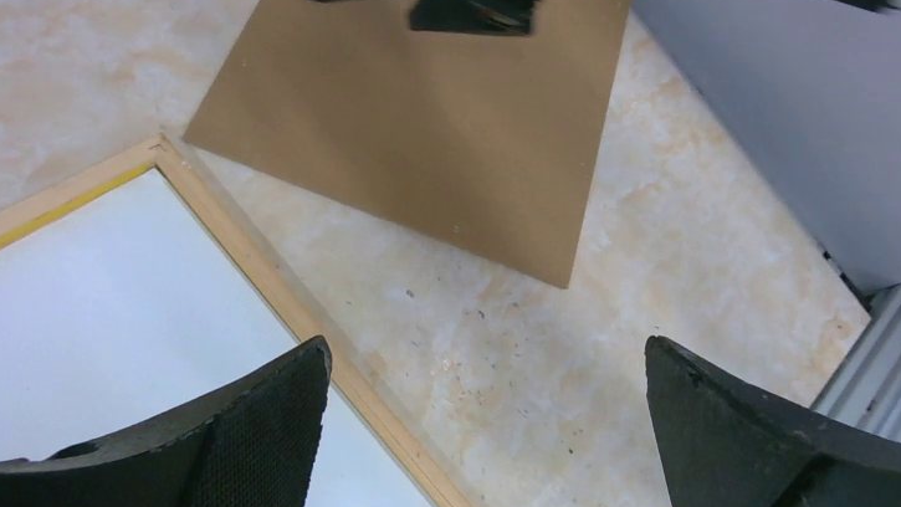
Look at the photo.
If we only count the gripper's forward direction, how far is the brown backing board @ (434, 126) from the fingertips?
30.0 centimeters from the fingertips.
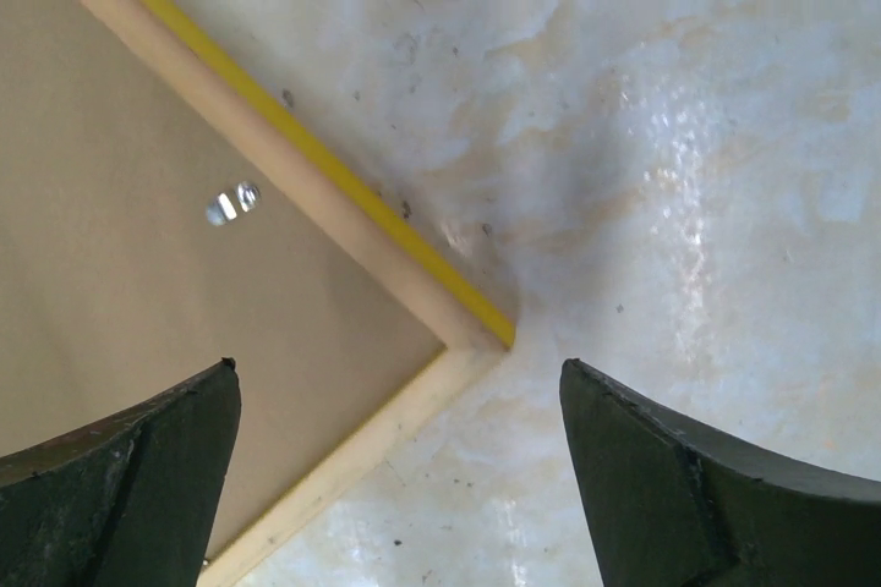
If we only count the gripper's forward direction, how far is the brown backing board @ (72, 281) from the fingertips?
7.7 centimeters from the fingertips.
